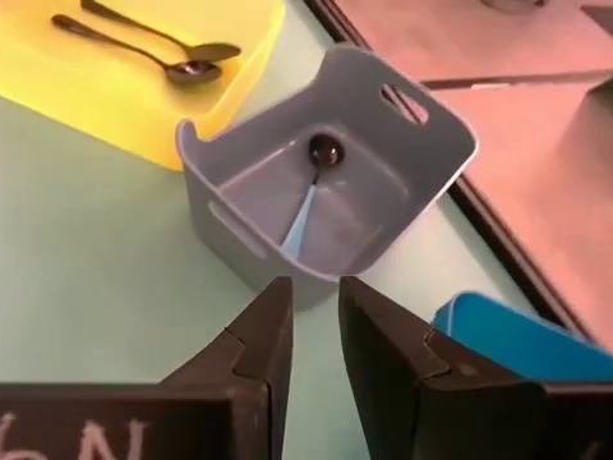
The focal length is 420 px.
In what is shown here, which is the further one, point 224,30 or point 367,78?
point 224,30

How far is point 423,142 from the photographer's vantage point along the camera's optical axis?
354mm

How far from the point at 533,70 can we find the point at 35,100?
2.730 metres

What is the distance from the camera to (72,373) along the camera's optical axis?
0.740 ft

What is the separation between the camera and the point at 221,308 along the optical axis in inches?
10.72

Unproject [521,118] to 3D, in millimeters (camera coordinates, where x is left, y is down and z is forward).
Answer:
(-1104, -575, 2168)

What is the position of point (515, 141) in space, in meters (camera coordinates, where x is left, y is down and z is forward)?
(-1.007, -0.429, 2.040)

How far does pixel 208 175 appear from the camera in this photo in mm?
297

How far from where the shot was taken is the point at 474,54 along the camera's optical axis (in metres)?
2.327

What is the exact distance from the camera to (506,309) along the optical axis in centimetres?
25.8

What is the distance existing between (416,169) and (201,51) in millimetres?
230

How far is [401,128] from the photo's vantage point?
36.2cm

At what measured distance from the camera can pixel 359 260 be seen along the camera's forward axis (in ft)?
1.041

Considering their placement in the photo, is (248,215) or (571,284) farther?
(571,284)

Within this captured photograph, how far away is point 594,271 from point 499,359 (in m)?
1.740

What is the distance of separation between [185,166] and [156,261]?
8.0cm

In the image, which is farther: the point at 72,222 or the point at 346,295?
the point at 72,222

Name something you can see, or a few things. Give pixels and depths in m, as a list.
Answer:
- grey bin (250, 243): 0.241 m
